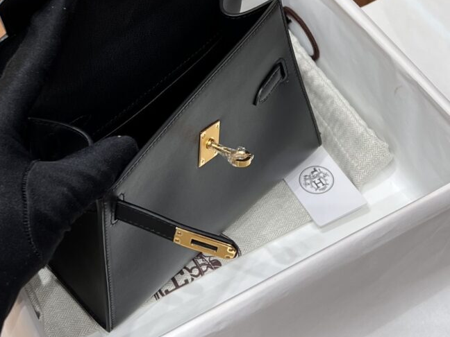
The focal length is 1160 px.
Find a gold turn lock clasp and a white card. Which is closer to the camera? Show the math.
Gold turn lock clasp: pixel (204, 244), depth ≈ 68.6 cm
White card: pixel (323, 188), depth ≈ 78.6 cm
Depths: 68.6 < 78.6
Closer to the camera: gold turn lock clasp
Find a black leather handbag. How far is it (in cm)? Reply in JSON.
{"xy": [160, 78], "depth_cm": 75.0}
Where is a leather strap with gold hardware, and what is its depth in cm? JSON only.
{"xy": [176, 231], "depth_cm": 67.0}
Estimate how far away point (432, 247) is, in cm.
74.1
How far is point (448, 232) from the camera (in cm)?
73.8
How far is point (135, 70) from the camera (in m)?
0.73
